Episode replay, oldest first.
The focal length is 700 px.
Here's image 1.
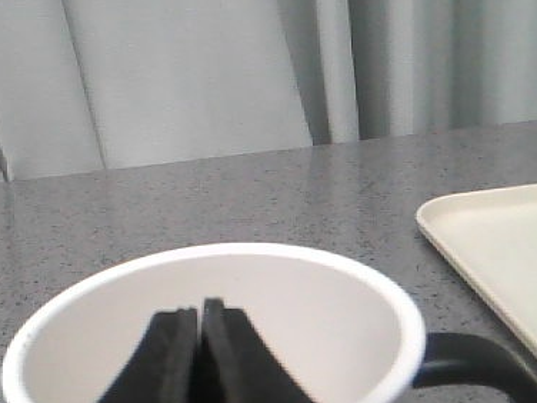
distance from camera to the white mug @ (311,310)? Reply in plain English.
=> Looks like 196 mm.
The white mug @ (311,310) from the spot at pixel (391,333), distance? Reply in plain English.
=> The distance is about 28 mm.
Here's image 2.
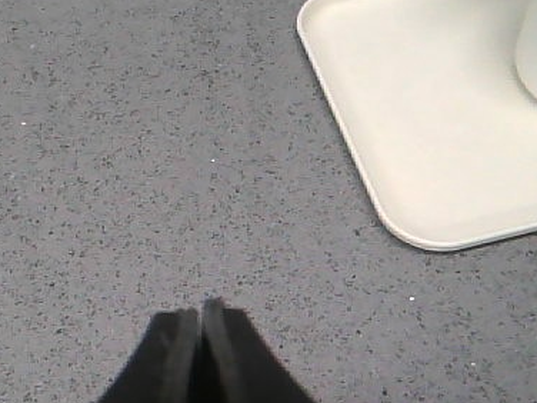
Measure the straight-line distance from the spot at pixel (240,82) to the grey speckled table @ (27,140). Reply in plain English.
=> They're about 149 mm apart.
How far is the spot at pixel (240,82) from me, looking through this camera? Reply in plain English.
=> 478 mm, roughly.
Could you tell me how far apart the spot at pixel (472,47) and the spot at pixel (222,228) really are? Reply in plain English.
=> Approximately 211 mm.
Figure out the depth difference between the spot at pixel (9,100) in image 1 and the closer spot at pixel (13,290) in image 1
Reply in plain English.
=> Estimated 194 mm.
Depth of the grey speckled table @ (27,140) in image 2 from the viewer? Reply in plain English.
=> Depth: 454 mm.
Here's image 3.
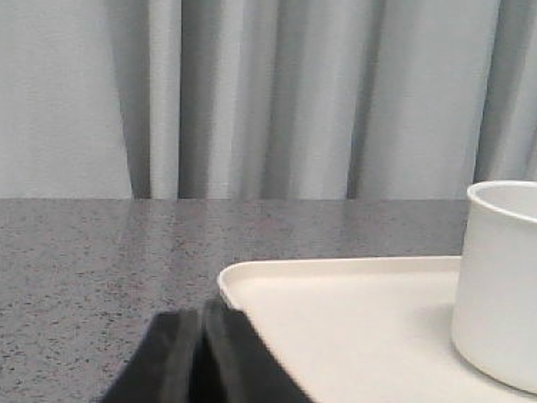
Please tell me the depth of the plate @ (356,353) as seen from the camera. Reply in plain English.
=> 376 mm.
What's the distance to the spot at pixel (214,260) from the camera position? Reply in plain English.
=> Around 498 mm.
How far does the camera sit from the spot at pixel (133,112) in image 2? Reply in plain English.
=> About 466 mm from the camera.
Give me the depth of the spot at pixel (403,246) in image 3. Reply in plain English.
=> It's about 569 mm away.
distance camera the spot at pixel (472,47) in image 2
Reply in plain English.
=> The depth is 482 mm.
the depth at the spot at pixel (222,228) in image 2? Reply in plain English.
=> About 413 mm.
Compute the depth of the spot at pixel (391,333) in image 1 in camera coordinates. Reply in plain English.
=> 174 mm or so.
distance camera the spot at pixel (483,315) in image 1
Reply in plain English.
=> Roughly 333 mm from the viewpoint.
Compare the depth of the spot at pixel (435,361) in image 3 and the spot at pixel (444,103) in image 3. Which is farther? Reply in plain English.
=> The spot at pixel (444,103) in image 3 is further.
